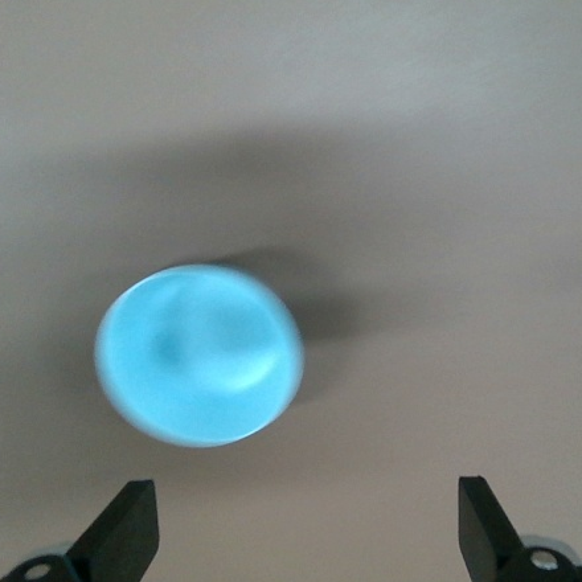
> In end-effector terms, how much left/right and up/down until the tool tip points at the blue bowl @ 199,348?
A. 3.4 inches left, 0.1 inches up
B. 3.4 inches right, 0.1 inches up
A. 3.4 inches left, 0.1 inches up
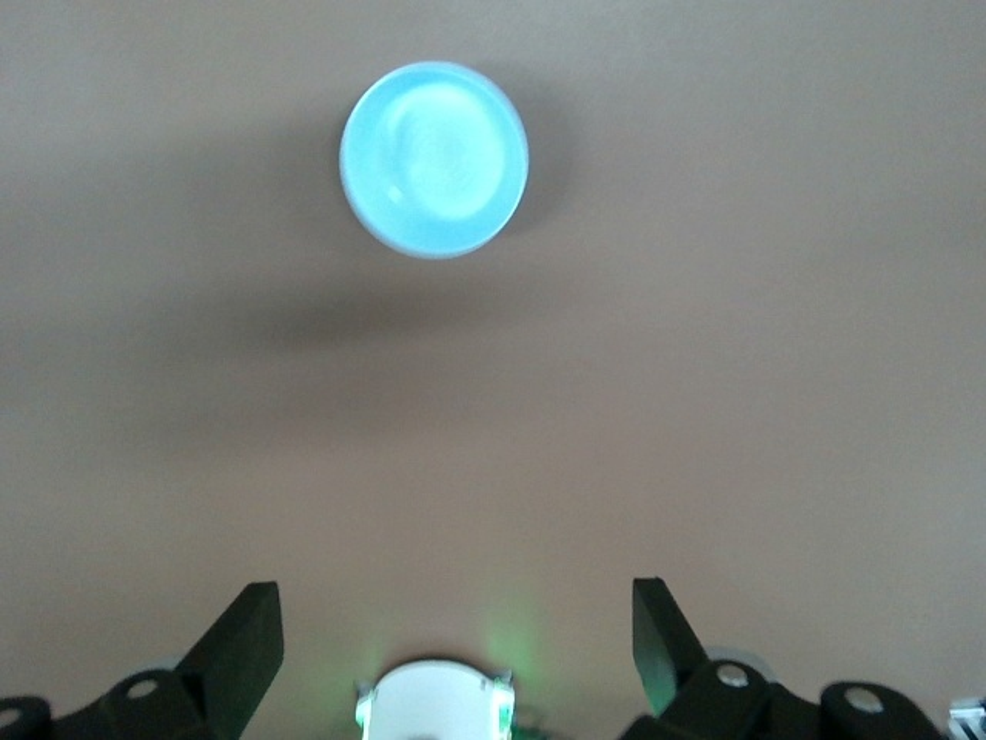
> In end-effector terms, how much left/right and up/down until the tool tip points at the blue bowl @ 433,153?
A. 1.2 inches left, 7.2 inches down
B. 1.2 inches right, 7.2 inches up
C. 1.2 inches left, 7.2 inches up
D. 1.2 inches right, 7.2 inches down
C. 1.2 inches left, 7.2 inches up
